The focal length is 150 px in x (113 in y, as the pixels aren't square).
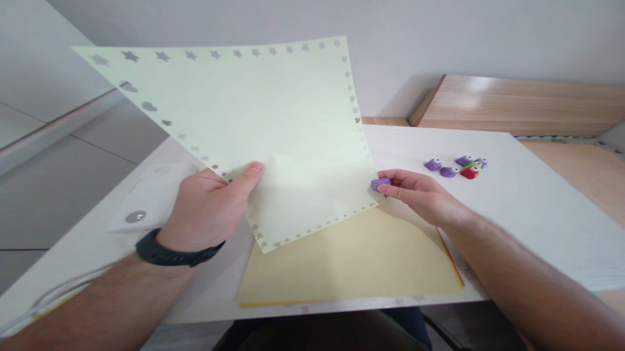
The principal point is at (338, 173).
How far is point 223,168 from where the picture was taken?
18.6 centimetres

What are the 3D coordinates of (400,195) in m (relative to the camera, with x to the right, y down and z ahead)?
(0.085, 0.040, 0.208)

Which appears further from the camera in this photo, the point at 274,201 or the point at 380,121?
the point at 380,121

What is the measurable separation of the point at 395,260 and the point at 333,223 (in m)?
0.125

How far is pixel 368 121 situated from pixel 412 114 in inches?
11.50

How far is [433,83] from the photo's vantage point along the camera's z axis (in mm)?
847

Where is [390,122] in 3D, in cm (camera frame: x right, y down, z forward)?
(34.4, -44.4, 101.0)

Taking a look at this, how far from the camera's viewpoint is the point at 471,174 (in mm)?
352

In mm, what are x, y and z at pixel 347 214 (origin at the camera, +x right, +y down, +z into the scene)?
(14, 90, 249)

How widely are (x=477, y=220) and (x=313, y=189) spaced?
0.219 m

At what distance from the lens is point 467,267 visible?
23.6 centimetres

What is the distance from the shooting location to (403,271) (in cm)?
22.6

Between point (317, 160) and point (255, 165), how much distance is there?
8.0 cm

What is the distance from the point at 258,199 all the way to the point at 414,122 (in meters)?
1.064

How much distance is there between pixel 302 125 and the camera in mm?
200

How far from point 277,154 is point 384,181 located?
0.171 meters

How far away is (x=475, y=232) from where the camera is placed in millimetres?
190

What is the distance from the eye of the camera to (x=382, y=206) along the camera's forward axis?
0.945 ft

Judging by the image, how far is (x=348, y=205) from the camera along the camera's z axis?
9.72 inches
